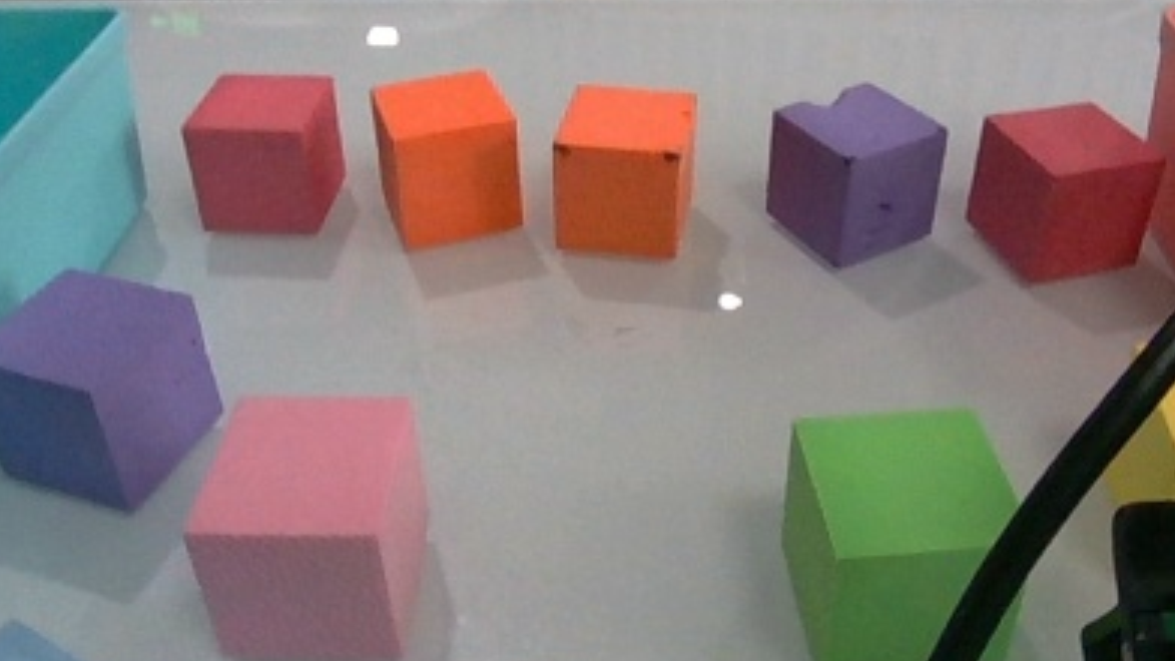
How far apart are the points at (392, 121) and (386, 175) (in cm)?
3.9
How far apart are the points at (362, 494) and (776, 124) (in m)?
0.302
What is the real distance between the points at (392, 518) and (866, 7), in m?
0.836
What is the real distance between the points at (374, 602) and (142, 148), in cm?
32.1
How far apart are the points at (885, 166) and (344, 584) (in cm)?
31.3
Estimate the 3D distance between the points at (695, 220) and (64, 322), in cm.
30.6
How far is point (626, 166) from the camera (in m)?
0.547
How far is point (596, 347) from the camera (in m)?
0.532
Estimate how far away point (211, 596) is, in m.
0.367
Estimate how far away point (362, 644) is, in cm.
37.6
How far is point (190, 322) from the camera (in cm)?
44.7
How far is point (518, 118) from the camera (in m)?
0.569
